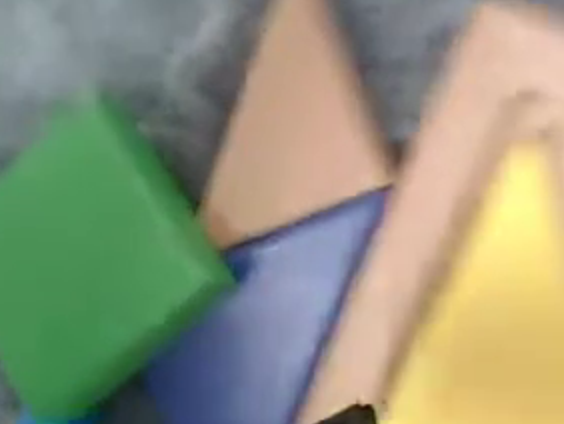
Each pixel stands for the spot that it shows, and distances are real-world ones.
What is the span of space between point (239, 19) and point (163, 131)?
23mm

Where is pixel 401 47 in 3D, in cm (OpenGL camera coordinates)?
(1.9, 2.6, -14.7)

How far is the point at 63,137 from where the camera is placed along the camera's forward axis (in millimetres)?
145

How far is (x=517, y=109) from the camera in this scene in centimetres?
13.7

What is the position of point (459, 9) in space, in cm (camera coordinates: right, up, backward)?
(2.8, 3.2, -14.4)

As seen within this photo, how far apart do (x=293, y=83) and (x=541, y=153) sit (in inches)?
1.56

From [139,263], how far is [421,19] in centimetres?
5.8

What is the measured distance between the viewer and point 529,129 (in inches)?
5.50

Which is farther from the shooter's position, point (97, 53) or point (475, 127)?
point (97, 53)

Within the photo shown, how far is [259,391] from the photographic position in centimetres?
15.1

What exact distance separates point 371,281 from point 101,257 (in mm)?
42

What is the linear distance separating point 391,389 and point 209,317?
3.2 cm

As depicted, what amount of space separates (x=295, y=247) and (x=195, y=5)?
0.138ft

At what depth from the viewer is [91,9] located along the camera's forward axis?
0.157 m

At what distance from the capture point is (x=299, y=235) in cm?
14.5

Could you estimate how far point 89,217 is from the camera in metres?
0.145

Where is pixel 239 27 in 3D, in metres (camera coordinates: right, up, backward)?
(-0.007, 0.030, -0.151)

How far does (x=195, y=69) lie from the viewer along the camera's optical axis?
15.4cm

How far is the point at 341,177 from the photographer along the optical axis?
0.141 meters
